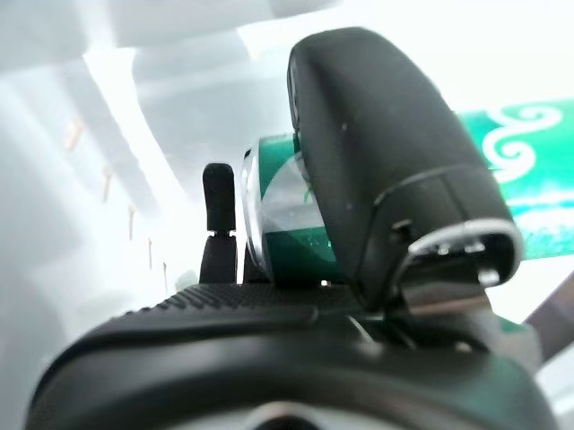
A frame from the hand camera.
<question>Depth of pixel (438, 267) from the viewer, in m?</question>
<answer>0.051 metres, roughly.</answer>
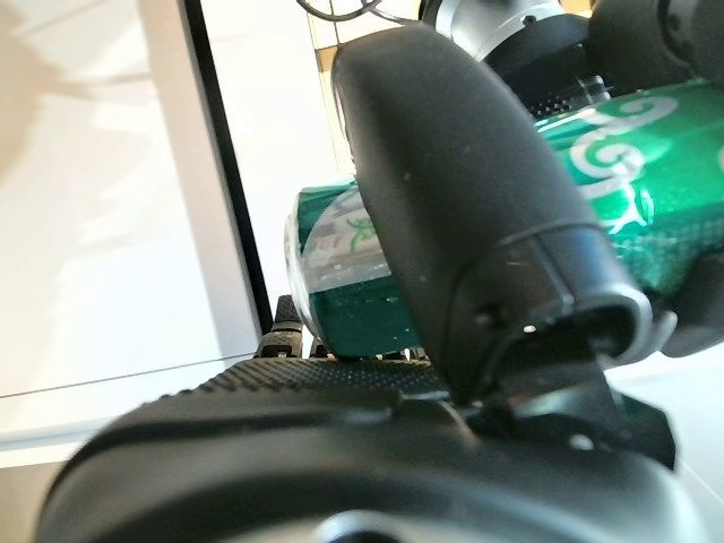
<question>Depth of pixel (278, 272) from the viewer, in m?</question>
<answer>0.363 metres, roughly.</answer>
